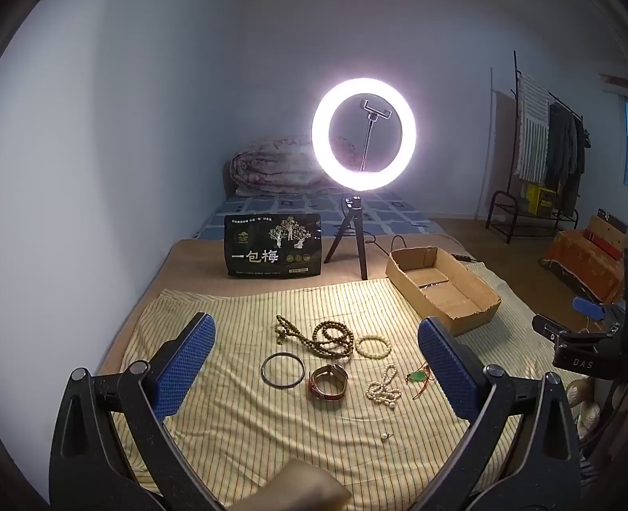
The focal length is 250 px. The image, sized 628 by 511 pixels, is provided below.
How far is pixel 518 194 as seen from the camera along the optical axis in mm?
1859

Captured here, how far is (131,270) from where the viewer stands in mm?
462

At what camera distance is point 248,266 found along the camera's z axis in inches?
22.59

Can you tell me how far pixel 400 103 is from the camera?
45.5cm

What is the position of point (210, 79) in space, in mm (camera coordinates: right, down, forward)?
(-477, -798, 834)

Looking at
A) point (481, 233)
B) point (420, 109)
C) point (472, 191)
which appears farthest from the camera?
point (472, 191)

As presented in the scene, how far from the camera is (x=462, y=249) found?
29.60 inches

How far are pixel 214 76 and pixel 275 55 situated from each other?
2.332ft

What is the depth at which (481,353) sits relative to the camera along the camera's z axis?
0.360 metres

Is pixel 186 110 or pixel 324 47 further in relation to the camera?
pixel 324 47

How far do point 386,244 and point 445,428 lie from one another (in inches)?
23.31

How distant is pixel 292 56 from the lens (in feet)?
4.279

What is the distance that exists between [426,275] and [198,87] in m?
1.062

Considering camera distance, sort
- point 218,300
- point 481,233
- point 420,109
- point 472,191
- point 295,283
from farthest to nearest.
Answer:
point 472,191 → point 481,233 → point 420,109 → point 295,283 → point 218,300

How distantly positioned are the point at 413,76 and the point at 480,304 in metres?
1.811

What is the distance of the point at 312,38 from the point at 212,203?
4.546 feet

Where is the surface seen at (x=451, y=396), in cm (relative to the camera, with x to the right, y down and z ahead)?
(5.3, 5.5, 7.2)

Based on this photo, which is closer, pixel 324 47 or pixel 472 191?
pixel 324 47

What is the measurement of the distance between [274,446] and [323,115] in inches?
22.16

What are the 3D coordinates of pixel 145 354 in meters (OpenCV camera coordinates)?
(-0.305, 0.183, 0.341)

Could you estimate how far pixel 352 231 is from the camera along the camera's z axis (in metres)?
0.890

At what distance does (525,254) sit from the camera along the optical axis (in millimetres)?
1389

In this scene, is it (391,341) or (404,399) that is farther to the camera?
(391,341)
